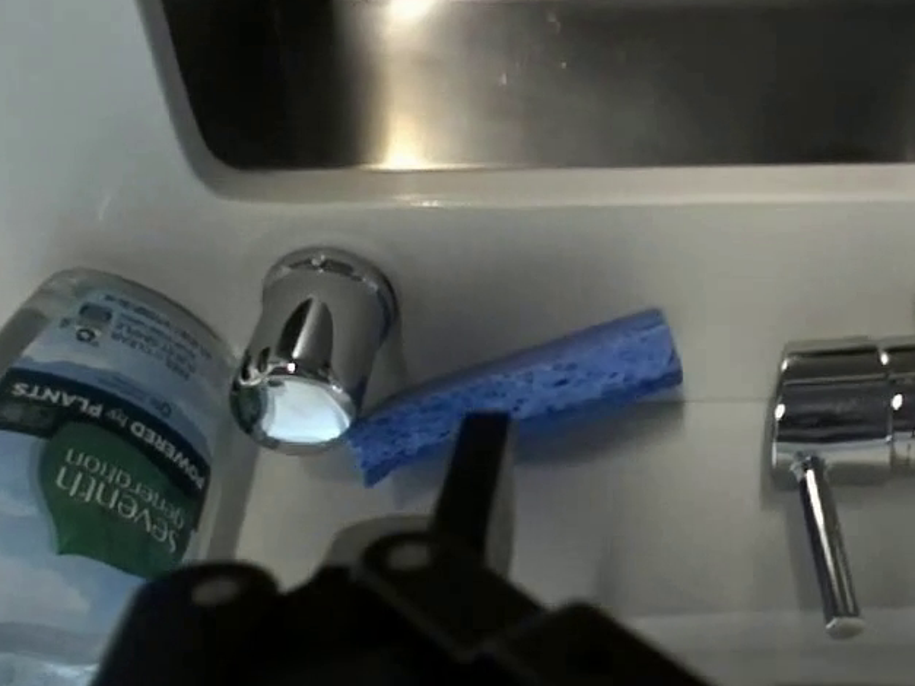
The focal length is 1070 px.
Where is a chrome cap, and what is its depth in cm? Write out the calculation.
Pixel: (315, 343)
Edges: (283, 452), (346, 253)
Size in the image = √((346 − 283)² + (452 − 253)²) = 209 px
Actual size ≈ 7.2 cm
Distance from the camera = focal length × actual size ÷ size in the image = 1070 × 7.2 ÷ 209 = 36.9 cm
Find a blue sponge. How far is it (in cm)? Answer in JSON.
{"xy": [524, 388], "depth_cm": 34.2}
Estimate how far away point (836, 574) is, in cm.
31.6
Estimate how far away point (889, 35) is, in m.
0.484
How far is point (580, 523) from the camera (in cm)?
38.8
